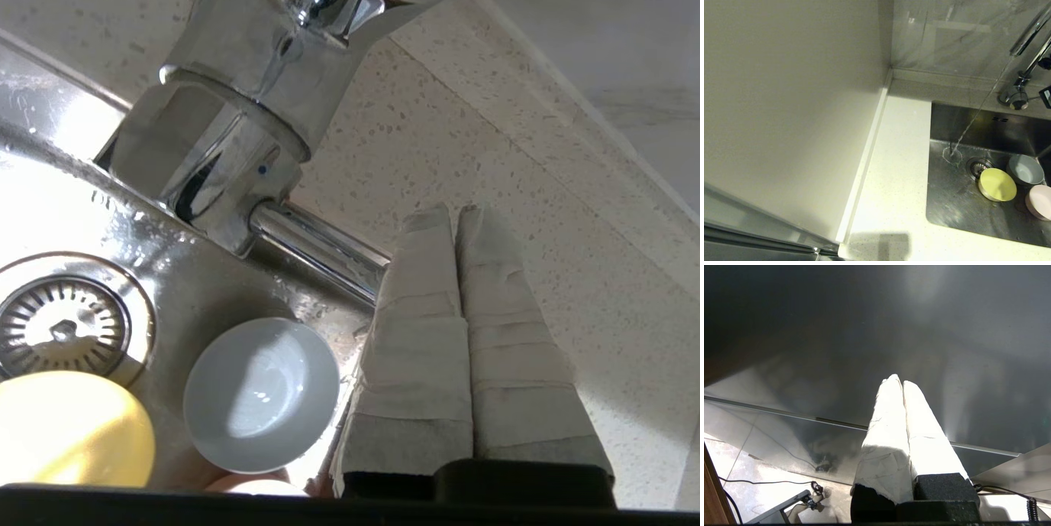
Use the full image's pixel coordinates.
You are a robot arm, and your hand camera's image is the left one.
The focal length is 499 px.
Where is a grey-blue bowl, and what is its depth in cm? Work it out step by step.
Pixel: (261, 392)
Edge pixels: (209, 343), (311, 445)
Size in the image = √((311 − 209)² + (445 − 343)²) = 144 px
True size ≈ 11.5 cm
Depth = focal length × true size / size in the image = 499 × 11.5 / 144 = 39.9 cm
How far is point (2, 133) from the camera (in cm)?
31.1
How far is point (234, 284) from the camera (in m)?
0.390
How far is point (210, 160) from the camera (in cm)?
12.2
